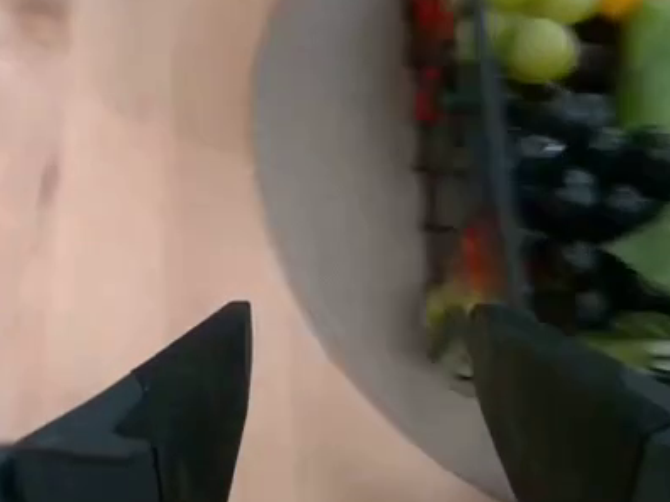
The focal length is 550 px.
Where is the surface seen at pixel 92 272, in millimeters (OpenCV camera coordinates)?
(-97, 9, 218)

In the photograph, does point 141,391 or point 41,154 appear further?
point 41,154

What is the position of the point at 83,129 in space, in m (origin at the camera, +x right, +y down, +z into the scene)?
(-0.110, -0.053, 0.235)

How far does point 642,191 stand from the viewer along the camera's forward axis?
0.650ft

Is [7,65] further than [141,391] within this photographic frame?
Yes

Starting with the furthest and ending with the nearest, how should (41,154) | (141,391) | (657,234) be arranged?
(41,154) > (657,234) > (141,391)

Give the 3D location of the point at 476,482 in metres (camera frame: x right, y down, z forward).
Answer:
(0.057, 0.093, 0.225)

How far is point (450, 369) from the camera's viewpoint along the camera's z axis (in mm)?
234

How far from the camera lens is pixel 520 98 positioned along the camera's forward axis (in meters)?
0.22

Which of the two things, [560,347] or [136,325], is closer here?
[560,347]

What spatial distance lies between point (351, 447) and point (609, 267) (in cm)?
11.8

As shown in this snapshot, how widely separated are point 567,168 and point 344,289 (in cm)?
10.0

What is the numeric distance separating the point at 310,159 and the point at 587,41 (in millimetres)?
151

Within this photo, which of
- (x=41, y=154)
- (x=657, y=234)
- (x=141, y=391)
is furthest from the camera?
(x=41, y=154)

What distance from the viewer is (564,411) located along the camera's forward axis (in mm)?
75

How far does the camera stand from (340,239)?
244mm

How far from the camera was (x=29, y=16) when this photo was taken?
0.809 feet

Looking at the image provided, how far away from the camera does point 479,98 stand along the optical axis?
19.1 centimetres

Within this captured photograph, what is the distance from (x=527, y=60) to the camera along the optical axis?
21.7 cm

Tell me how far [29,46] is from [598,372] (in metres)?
0.26

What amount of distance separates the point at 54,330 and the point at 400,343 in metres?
0.14

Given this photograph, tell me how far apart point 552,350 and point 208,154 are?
0.625ft

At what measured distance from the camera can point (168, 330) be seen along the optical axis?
0.715ft
